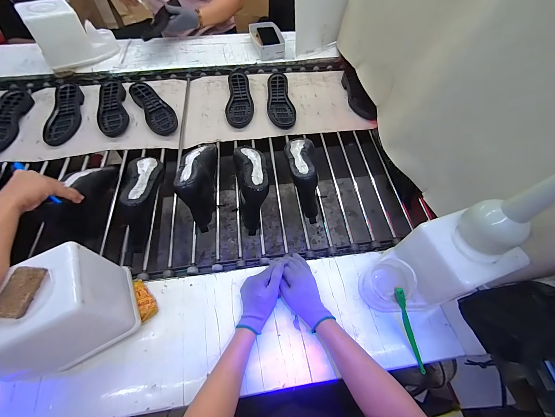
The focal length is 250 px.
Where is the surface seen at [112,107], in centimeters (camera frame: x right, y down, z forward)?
(-57.3, -35.3, 87.7)

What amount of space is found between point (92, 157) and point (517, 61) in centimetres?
105.8

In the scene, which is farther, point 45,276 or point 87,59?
point 87,59

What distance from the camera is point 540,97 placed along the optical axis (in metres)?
0.40

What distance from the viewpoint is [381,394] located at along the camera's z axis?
377 mm

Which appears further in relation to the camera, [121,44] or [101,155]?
[121,44]

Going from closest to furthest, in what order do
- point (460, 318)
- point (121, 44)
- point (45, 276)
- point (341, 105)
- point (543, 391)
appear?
1. point (45, 276)
2. point (460, 318)
3. point (543, 391)
4. point (341, 105)
5. point (121, 44)

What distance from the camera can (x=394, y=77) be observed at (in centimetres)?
73.2

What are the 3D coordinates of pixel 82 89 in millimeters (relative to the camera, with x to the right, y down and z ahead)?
(-724, -440, 934)

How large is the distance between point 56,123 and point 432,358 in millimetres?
1242

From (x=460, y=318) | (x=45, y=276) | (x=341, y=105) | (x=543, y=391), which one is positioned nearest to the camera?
(x=45, y=276)

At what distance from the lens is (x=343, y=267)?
58.5cm

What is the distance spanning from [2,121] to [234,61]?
82.7cm

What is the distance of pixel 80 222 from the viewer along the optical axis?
0.55 m

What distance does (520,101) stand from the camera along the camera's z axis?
1.390 feet

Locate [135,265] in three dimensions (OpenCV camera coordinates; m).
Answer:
(-0.333, 0.134, 0.592)

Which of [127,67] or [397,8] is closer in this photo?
[397,8]

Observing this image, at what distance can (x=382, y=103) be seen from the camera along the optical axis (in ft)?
2.59

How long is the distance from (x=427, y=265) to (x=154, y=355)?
1.807 ft

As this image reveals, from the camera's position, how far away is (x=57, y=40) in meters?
0.89

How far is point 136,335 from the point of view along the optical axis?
1.648ft

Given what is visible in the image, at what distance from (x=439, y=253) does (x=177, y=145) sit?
0.77 meters

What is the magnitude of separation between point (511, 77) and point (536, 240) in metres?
0.28
